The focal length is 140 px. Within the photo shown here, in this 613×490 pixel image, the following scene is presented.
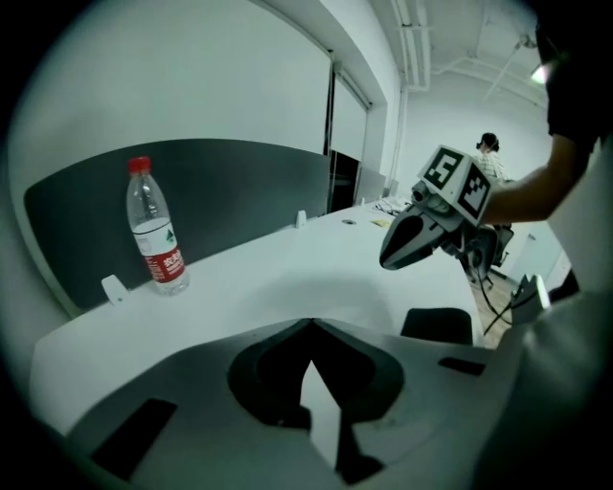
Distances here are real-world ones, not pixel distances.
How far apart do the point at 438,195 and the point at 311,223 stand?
0.452 metres

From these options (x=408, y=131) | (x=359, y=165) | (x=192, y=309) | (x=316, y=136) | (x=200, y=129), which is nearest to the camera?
(x=192, y=309)

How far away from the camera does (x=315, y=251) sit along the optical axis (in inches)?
15.44

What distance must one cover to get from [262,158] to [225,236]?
0.708 ft

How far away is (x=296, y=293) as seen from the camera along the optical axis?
0.257 m

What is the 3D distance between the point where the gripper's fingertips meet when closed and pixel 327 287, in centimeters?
17.2

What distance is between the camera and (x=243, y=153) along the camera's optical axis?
10.84 inches

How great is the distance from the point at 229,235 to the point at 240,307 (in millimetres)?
196

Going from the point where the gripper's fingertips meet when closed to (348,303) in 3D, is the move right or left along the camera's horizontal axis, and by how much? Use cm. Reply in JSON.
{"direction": "right", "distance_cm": 6.1}

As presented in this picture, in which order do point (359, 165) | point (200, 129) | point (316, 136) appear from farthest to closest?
1. point (359, 165)
2. point (316, 136)
3. point (200, 129)

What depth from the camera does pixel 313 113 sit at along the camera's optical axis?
23.68 inches

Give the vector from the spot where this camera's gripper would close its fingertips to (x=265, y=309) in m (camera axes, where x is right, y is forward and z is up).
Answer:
(-0.080, 0.109, -0.052)

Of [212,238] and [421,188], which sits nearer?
[421,188]

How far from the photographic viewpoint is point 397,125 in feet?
5.805

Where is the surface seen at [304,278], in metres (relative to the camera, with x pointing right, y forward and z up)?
(-0.011, 0.293, -0.070)

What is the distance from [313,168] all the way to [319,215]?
227 millimetres

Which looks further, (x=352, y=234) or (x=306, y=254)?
(x=352, y=234)

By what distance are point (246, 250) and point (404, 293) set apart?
391 millimetres

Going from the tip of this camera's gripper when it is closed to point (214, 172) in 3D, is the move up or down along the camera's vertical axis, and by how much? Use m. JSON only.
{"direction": "up", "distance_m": 0.202}

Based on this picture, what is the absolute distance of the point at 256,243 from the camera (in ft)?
1.286

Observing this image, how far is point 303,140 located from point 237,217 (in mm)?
559

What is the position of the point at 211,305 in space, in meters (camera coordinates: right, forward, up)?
(-0.166, 0.206, -0.102)

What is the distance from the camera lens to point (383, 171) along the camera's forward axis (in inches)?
63.09

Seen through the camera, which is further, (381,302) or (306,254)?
(306,254)

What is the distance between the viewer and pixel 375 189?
3.858 feet

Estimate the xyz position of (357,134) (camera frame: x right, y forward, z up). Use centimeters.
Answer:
(46.8, 116.8, 108.4)

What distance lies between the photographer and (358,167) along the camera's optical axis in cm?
149.4
